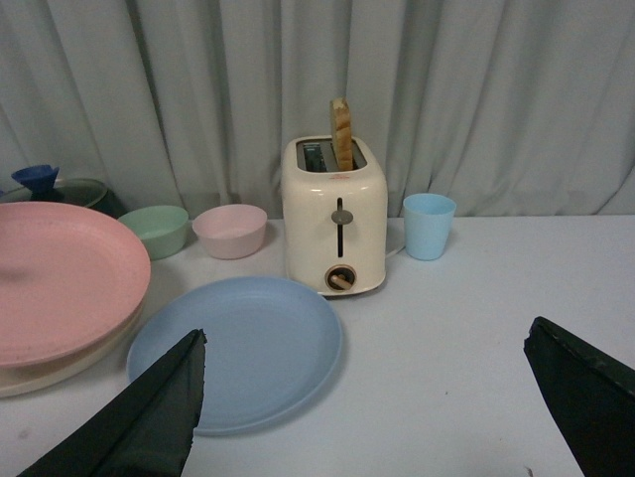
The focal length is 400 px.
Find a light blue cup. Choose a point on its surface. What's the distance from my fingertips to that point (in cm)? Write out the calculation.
Where the fingertips would meet: at (348, 332), depth ≈ 10.0 cm
Light blue cup: at (429, 225), depth ≈ 56.6 cm
Ahead = object depth − fingertip depth = 56.6 − 10.0 = 46.6 cm
Right of the fingertips ≈ 15.1 cm
Down from the fingertips ≈ -4.9 cm
Total distance = √(ahead² + right² + down²) = √(46.6² + 15.1² + (-4.9)²) = 49.2 cm
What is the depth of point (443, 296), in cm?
53.1
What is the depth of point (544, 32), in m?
0.550
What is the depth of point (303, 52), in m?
0.561
